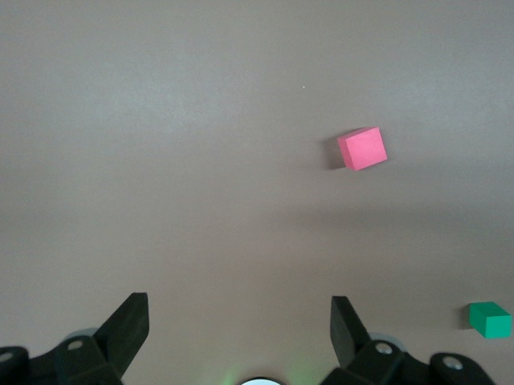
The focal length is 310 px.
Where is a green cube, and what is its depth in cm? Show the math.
Pixel: (491, 321)
Edges: (490, 301), (490, 338)
Span in the image = 338 - 301 = 37 px
True span ~ 7.3 cm
Depth = focal length * true span / span in the image = 310 * 7.3 / 37 = 61.2 cm
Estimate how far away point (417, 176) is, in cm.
60.7
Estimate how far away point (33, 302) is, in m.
0.68
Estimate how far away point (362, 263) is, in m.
0.65
